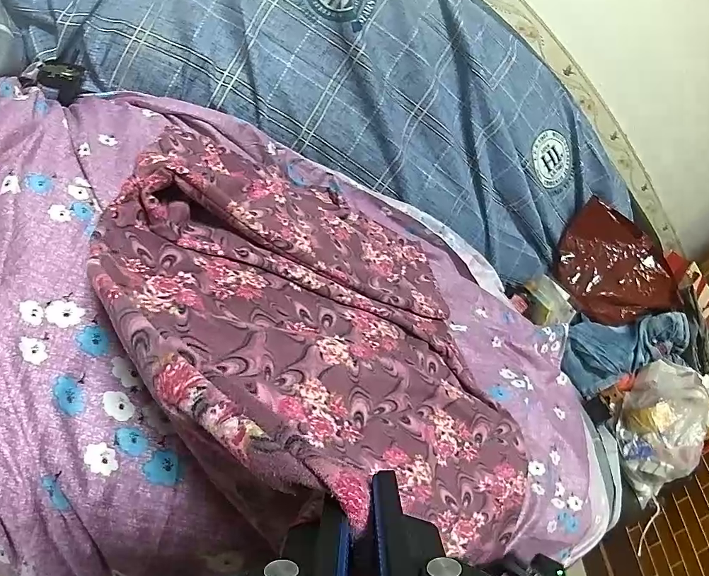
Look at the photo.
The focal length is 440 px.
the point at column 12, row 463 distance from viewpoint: 6.5 inches
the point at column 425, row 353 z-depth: 18.7 inches
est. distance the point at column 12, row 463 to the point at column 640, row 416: 40.5 inches
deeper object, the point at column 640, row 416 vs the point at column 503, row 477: the point at column 640, row 416
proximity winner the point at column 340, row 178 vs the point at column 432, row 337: the point at column 432, row 337
